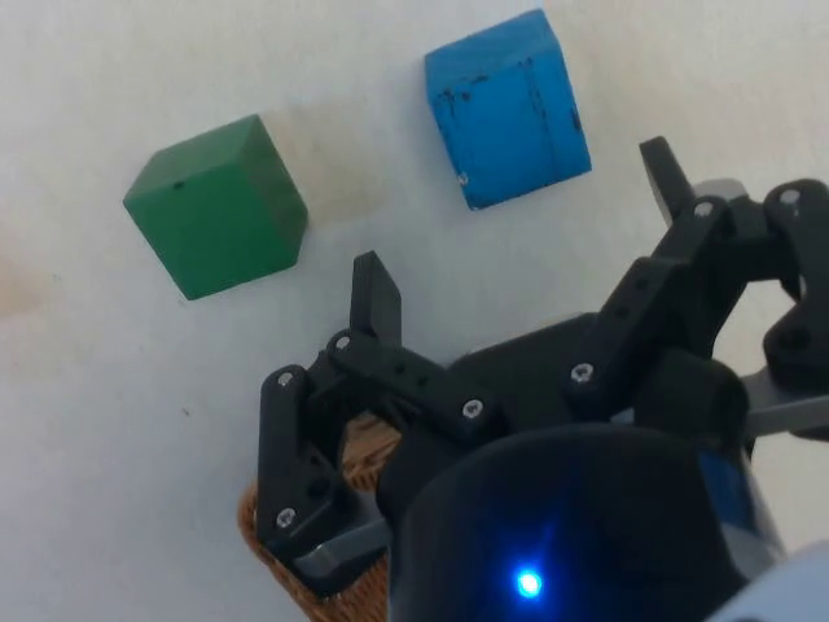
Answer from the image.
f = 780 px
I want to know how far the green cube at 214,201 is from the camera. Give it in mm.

Roughly 301 millimetres from the viewpoint.

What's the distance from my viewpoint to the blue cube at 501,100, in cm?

Maybe 28.0 centimetres.

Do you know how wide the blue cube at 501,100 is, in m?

Looks like 0.047 metres.

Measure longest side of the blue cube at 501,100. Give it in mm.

I'd guess 67 millimetres.

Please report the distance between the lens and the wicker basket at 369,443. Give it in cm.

The depth is 36.2 centimetres.

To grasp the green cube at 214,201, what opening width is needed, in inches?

Around 2.6 inches, I'd say.

